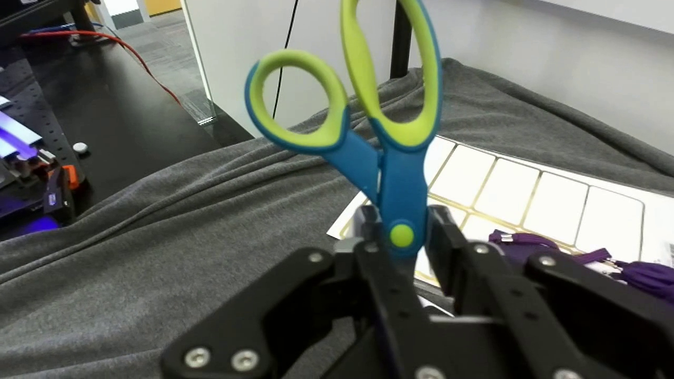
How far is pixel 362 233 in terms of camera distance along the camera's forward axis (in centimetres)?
14.5

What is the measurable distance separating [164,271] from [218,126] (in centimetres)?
146.6

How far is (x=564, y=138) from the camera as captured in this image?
0.517 meters

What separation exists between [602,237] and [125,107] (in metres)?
0.646

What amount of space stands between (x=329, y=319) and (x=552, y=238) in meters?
0.351

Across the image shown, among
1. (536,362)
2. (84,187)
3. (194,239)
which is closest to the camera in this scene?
(536,362)

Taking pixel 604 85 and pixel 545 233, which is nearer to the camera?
pixel 545 233

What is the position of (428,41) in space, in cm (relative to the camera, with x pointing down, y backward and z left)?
(-6.2, -15.9, -3.8)

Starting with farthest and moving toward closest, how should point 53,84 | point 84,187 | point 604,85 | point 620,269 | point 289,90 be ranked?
point 289,90 > point 53,84 > point 604,85 > point 84,187 > point 620,269

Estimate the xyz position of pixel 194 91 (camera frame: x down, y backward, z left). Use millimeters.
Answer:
(-518, -2002, 739)

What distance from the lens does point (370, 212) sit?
0.160 meters

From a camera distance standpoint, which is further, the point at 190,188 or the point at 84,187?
the point at 84,187

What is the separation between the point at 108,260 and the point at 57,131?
0.854 ft

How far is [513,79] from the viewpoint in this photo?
1.987ft

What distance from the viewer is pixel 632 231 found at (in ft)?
1.311

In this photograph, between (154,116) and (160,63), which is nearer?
(154,116)

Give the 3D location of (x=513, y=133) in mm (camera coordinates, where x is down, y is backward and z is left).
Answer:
(-79, -529, -241)

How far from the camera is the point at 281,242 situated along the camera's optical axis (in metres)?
0.391

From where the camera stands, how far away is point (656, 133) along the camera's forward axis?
493 millimetres

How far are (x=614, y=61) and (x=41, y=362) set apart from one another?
0.687 meters

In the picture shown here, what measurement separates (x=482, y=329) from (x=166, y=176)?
0.431 metres

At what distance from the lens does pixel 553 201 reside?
430 mm

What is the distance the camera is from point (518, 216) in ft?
1.359
